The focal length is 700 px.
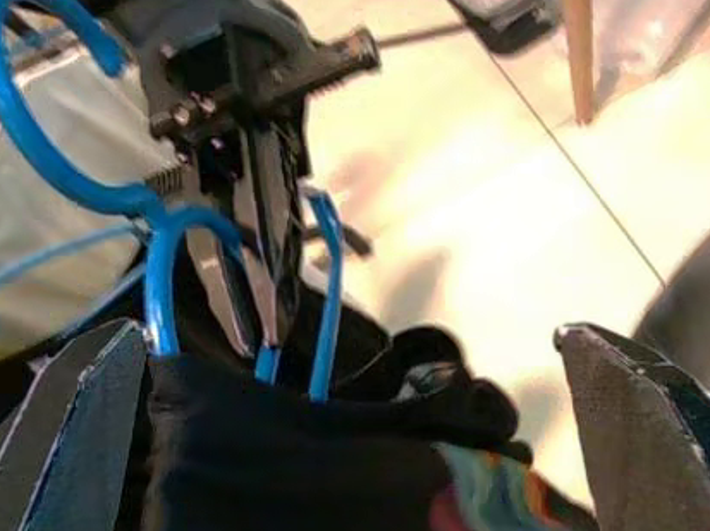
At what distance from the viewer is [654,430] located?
87 mm

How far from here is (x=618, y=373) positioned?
0.098 metres

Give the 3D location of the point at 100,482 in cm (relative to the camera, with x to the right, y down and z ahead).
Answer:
(-3.2, 2.7, 8.6)

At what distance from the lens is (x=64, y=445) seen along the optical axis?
0.248 ft

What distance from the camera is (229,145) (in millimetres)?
216

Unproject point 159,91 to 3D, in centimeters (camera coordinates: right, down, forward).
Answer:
(-6.2, -5.5, 21.8)

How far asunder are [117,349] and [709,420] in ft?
0.246

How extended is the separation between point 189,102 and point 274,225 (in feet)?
0.155

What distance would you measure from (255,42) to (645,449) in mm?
177

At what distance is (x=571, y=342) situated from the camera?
0.115m

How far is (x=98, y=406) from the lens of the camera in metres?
0.087

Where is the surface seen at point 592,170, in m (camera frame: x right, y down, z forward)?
(0.375, -0.151, 1.144)

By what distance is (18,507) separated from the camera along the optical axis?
0.067m

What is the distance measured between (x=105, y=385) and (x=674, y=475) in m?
0.070

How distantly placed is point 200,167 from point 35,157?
0.308 feet

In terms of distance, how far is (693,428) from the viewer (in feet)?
0.267

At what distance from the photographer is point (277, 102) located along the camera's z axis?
0.700 ft
